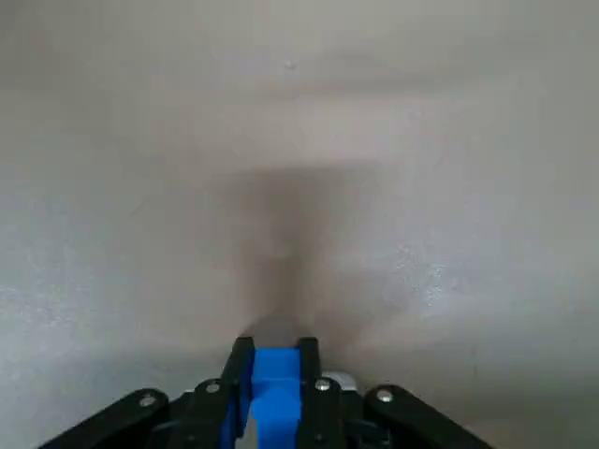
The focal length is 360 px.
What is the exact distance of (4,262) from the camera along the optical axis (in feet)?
0.44

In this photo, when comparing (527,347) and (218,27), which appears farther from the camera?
(527,347)

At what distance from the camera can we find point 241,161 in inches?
5.18

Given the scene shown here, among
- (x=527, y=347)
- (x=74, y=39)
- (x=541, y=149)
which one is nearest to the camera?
(x=74, y=39)

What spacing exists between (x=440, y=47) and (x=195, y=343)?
14.7 centimetres

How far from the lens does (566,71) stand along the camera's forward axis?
0.13 meters

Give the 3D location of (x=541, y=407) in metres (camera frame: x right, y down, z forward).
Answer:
(0.116, 0.088, 0.174)

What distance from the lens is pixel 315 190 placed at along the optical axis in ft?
0.45

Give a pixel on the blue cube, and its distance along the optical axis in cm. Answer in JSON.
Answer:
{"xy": [273, 382], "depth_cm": 13.0}

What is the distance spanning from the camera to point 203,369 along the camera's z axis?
154 mm

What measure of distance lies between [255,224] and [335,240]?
0.104ft

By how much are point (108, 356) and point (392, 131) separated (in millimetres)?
145

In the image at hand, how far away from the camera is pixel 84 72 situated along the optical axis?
0.12 meters

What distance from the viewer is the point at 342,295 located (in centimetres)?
14.9

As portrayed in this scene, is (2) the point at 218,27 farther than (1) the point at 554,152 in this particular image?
No

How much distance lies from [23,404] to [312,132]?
164mm

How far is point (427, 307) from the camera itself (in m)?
0.15

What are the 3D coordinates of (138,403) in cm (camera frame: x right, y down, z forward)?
(-4.5, 4.9, 10.0)
